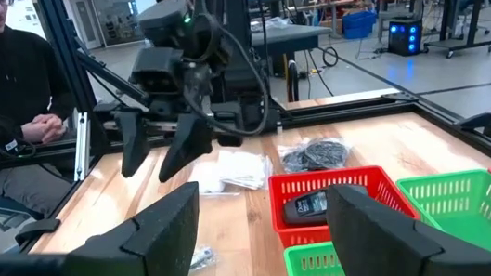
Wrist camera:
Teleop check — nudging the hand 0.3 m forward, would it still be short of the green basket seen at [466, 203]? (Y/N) N.
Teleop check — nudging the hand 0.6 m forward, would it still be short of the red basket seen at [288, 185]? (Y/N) N.
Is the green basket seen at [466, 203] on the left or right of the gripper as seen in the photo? Right.
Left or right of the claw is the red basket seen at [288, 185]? Right.
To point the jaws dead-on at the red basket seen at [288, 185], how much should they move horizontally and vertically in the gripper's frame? 0.063 m right, then 0.148 m down.
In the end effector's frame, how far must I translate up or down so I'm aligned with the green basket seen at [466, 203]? 0.151 m down.
